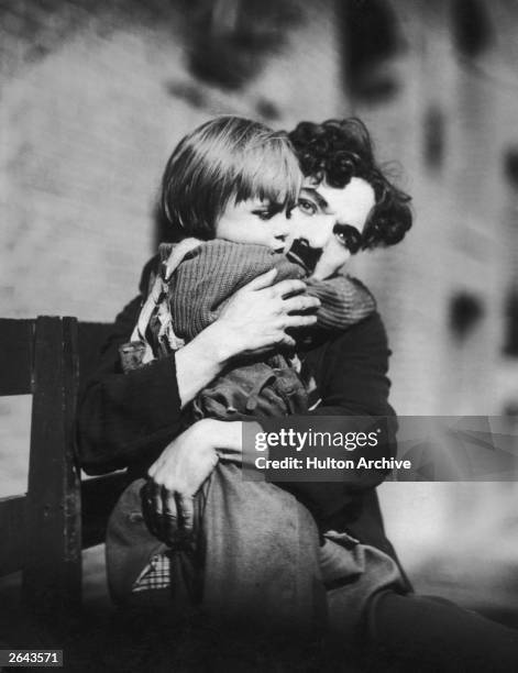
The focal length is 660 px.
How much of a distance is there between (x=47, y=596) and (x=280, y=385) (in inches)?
39.1

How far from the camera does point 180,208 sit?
208 cm

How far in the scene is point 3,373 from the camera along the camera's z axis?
2006mm

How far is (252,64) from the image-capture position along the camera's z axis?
2.33m

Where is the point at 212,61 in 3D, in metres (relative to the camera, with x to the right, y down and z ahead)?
(-0.16, -0.98, 2.35)

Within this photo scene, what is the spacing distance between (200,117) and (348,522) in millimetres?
1444

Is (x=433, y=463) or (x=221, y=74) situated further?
(x=221, y=74)

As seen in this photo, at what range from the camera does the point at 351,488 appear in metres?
1.97

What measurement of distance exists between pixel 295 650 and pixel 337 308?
1018 millimetres

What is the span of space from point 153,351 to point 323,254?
24.4 inches

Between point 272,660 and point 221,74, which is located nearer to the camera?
point 272,660

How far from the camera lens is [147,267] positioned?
7.98 feet

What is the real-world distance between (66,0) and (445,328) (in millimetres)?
1731

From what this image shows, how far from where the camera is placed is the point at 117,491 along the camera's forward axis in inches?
88.5

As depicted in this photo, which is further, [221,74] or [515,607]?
[221,74]

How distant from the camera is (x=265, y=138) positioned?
6.56 ft

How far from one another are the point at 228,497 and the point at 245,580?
235mm

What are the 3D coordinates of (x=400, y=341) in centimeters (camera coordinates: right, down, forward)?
(46, 2, 214)

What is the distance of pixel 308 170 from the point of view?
82.9 inches

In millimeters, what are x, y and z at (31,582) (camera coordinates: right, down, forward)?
(-710, 767, 2062)

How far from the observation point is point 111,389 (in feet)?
6.48
